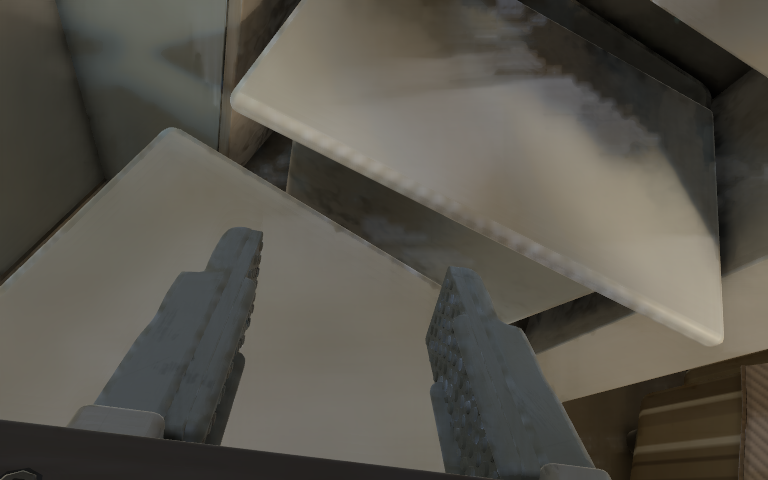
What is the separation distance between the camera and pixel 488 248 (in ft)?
1.94

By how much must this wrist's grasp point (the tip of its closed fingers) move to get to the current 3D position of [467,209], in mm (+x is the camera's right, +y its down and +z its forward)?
(74, -38, 228)

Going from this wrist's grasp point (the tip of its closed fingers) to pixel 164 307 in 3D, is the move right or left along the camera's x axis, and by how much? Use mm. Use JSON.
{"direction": "left", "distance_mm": 34}

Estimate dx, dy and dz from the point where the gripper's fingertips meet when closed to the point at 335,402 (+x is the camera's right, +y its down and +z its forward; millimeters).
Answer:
(-27, 110, 229)

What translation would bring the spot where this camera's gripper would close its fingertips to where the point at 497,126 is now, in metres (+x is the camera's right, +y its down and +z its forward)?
(0.109, -0.113, 0.279)

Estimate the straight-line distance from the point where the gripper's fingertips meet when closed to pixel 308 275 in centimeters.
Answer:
27.4

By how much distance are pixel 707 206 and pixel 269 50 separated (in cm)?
42.5

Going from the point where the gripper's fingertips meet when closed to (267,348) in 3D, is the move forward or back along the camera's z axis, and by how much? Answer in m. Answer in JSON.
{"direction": "forward", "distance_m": 0.231}

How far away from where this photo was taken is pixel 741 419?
2.544ft

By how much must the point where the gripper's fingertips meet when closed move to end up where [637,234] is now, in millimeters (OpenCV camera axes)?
(229, -19, 276)

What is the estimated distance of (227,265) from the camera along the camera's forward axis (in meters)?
0.12

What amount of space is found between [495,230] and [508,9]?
0.27 m

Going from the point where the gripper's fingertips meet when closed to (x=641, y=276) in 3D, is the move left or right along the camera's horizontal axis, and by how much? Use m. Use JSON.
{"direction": "right", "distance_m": 0.221}

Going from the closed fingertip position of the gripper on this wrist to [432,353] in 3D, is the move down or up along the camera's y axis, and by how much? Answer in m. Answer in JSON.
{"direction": "down", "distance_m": 0.019}

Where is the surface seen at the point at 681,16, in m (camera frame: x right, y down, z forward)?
(0.184, -0.138, 0.308)

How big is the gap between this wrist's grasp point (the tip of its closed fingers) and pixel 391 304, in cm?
28.5

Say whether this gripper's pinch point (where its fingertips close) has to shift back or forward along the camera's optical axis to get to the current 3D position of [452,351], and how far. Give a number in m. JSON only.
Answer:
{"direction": "back", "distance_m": 0.021}

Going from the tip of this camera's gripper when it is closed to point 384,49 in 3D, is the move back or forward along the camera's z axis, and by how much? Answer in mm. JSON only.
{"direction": "forward", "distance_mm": 275}

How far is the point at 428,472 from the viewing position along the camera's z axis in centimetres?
6.6

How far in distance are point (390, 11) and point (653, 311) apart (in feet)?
1.13
